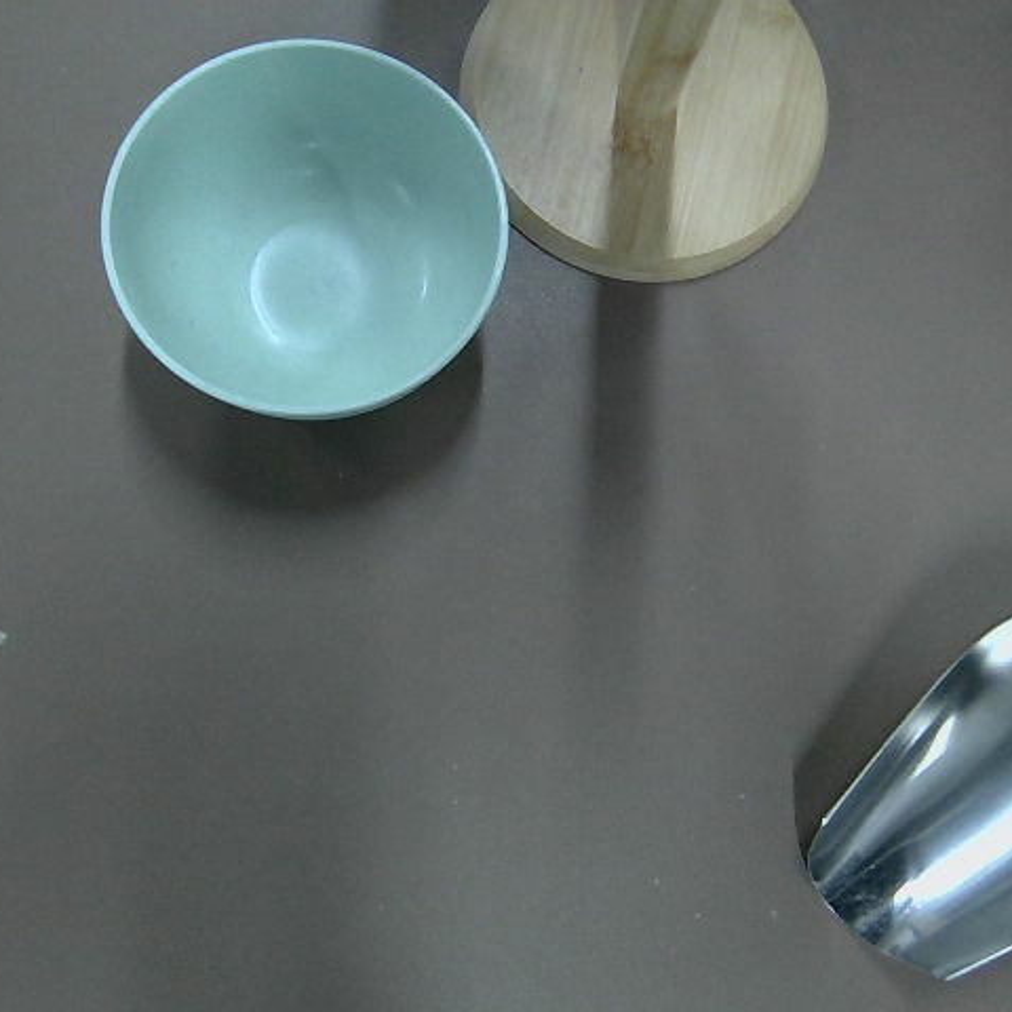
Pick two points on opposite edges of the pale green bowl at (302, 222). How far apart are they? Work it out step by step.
Physical size: about 13.4 cm
Edge pixels: (166, 366), (442, 91)
Apparent size = sqrt((442 - 166)^2 + (366 - 91)^2) = 390 px
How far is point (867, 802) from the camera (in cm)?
33.9
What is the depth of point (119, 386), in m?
0.368
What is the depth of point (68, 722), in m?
0.347
